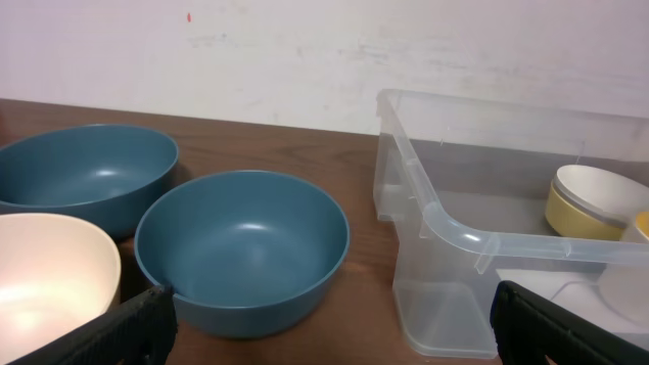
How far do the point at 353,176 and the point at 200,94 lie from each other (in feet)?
1.02

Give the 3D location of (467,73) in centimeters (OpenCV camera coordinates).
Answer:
(24.1, -18.4, 55.4)

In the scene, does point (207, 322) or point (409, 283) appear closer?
point (207, 322)

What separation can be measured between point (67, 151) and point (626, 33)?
811 mm

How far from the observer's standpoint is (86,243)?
251mm

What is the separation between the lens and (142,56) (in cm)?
54.8

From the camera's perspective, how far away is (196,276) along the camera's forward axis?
0.30 metres

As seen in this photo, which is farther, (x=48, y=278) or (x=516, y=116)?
(x=516, y=116)

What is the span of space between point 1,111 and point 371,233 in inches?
24.50

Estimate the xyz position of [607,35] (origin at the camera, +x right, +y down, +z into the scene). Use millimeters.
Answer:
(452, -235, 521)

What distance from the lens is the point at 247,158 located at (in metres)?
0.50

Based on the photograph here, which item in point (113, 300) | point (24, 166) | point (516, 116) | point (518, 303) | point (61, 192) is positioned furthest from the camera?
point (516, 116)

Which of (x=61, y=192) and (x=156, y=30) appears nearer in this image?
(x=61, y=192)

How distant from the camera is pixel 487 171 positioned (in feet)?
1.47

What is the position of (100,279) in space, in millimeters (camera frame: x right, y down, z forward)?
(-167, 73, 247)

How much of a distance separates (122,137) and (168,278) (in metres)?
0.21

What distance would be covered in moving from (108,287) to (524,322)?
0.26 m

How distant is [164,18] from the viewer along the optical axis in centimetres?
51.8

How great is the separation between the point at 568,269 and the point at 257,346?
21.6 cm

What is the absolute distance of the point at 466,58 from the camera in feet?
1.78

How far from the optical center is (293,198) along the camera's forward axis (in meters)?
0.34

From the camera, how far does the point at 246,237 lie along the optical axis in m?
0.34

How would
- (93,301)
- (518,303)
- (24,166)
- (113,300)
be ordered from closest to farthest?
(518,303) < (113,300) < (93,301) < (24,166)
